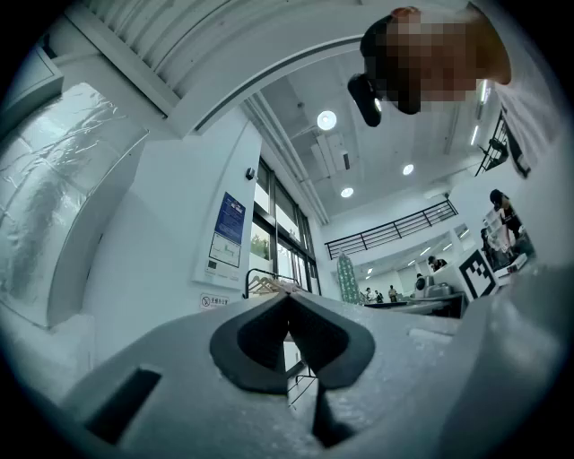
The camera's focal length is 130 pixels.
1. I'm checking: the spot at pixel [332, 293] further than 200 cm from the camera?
yes
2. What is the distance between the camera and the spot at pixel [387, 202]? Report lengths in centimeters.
529.1 cm
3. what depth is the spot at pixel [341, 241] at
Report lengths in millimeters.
5551 mm
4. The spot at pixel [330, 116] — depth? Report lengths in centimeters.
285.9 cm
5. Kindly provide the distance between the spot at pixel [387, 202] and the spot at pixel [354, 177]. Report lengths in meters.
2.063 m
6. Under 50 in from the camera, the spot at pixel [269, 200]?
no
